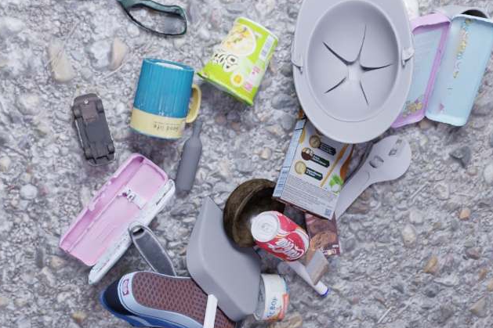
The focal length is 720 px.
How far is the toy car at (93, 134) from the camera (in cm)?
109.3
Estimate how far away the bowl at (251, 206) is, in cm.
119.5
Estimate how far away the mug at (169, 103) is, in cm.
109.3
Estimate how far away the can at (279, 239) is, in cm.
118.5
